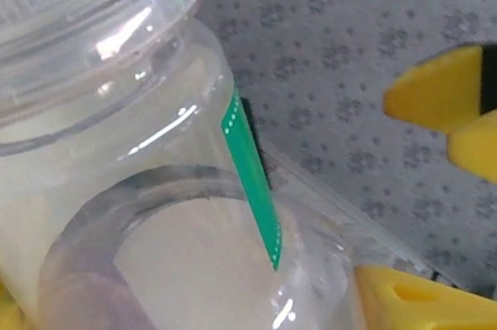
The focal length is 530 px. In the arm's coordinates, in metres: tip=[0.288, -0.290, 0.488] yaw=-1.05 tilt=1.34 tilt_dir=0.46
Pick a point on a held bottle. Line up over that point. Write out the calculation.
Held bottle: at (102, 180)
Spot straight below the gripper: (196, 299)
Gap right in the picture ≈ -0.021 m
Gap up in the picture ≈ -0.002 m
Picture right, in the arm's axes = (cos(yaw), sin(yaw)) = (cos(-1.05), sin(-1.05)) = (0.498, -0.867)
Picture up, in the arm's axes = (-sin(yaw), cos(yaw)) = (0.867, 0.498)
Move = gap right × picture right + gap up × picture up = -0.021 × (0.498, -0.867) + (-0.002) × (0.867, 0.498) = (-0.012, 0.017) m
Goal = tip + move = (0.288, -0.290) + (-0.012, 0.017) = (0.276, -0.273) m
Distance to move = √((-0.012)² + 0.017²) = 0.021 m
Lined up before moving (within 0.02 m)? 0.021 ≥ 0.02, so no
